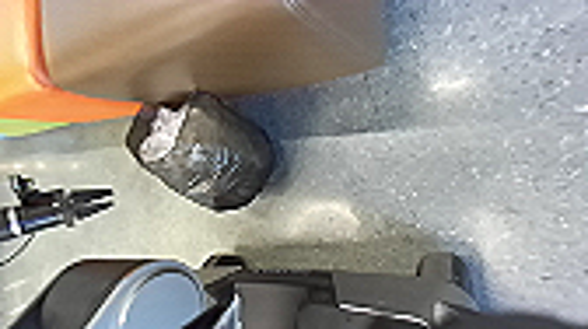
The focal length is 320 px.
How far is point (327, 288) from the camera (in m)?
0.536
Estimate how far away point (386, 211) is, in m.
0.698
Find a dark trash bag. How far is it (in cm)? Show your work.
Position in the image: (211, 159)
Edges: (174, 186), (228, 108)
Size in pixels = √((228 - 174)² + (186 - 108)²) = 95 px
Actual size ≈ 20.2 cm
Distance from the camera = focal length × actual size / size in pixels = 320 × 20.2 / 95 = 68.0 cm
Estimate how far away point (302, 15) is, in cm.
38.6
